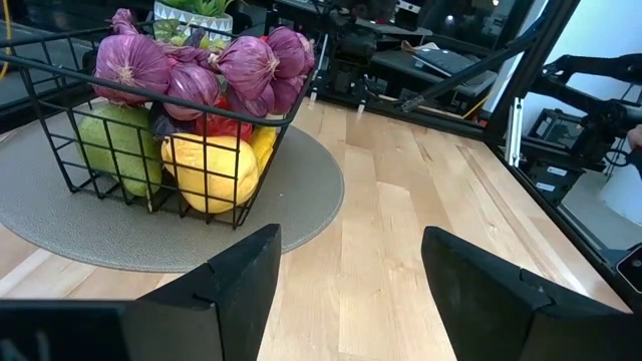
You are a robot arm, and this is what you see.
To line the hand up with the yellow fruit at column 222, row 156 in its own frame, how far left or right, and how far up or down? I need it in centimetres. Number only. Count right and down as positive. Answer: (-10.1, 2.1)
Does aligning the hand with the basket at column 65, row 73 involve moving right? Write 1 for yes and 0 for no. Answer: 0
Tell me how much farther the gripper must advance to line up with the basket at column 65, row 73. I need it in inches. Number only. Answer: 5.3
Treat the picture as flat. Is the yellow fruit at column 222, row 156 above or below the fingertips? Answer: above
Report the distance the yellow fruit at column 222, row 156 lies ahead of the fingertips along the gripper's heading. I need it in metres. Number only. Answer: 0.183
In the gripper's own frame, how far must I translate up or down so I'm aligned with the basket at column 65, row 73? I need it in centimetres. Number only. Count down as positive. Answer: -5.1
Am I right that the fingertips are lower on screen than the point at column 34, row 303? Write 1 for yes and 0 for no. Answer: 0
